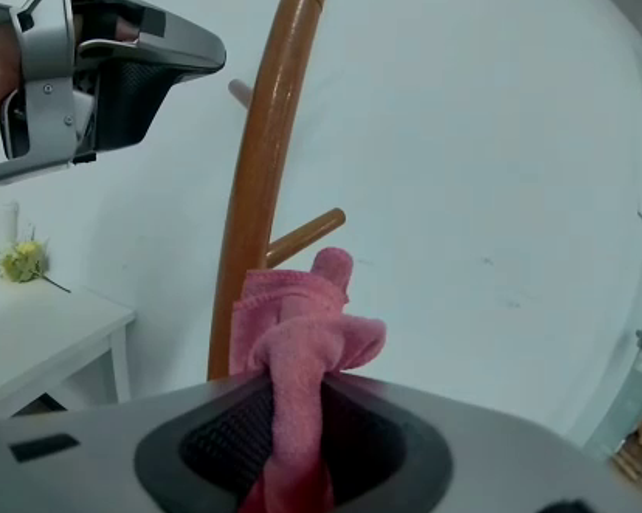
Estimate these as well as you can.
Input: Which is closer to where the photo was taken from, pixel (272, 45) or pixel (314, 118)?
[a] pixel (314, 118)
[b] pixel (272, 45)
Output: b
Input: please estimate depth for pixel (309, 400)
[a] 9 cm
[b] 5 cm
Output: a
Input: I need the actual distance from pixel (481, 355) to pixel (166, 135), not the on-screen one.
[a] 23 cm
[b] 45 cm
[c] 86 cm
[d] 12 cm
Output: c
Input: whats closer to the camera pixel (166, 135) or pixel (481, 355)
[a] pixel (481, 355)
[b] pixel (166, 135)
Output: b
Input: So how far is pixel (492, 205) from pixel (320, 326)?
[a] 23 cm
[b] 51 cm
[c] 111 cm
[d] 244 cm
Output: b
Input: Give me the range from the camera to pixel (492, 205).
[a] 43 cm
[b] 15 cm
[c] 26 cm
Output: a
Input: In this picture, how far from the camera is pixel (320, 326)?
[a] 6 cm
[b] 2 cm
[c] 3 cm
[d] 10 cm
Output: d
